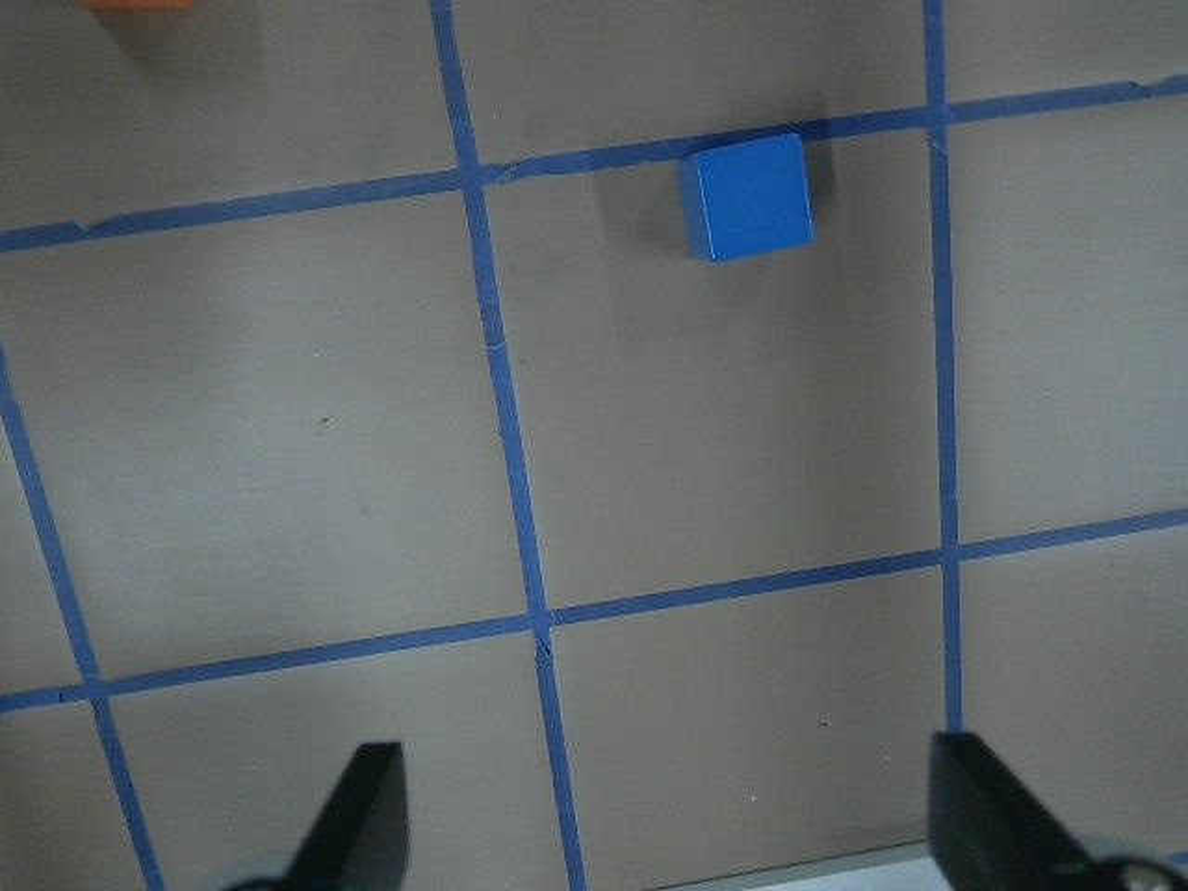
Determine the physical width of the blue block at (745, 190). -> 5.7 centimetres
From this vantage point, how far off is the blue block at (745, 190)? -> 39.5 centimetres
